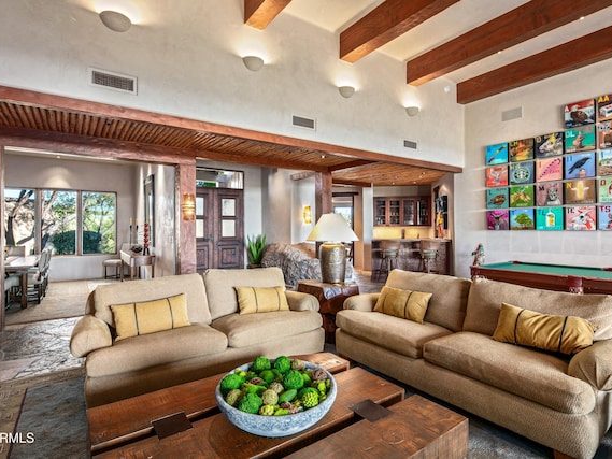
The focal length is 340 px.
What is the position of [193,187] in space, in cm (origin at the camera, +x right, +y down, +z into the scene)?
(-185, -69, 559)

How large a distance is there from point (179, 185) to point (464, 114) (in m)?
5.94

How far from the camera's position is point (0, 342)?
3905 millimetres

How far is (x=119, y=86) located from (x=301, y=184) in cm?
527

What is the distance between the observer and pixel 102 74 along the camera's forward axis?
144 inches

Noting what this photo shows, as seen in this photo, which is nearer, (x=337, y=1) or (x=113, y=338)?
(x=113, y=338)

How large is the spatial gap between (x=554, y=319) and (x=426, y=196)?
9.41 m

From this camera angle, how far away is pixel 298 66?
196 inches

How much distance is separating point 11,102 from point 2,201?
1.61 meters

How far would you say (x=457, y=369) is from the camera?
227cm

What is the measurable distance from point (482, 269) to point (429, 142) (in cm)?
292

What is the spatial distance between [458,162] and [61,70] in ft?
22.5

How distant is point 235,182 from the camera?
29.3 feet

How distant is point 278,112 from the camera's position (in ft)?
15.8

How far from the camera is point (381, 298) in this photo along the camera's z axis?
336 cm

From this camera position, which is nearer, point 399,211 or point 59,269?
point 59,269

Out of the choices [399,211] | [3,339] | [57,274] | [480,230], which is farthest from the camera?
[399,211]

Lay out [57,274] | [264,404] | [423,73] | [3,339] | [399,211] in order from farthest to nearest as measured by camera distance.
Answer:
1. [399,211]
2. [57,274]
3. [423,73]
4. [3,339]
5. [264,404]

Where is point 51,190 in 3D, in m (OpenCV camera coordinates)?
(-6.74, -1.02, 8.97)

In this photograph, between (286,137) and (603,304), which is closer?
(603,304)

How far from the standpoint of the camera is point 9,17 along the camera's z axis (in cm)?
322

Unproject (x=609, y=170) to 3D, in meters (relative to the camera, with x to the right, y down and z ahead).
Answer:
(4.70, -0.92, 5.39)

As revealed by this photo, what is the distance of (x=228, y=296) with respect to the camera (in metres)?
3.34
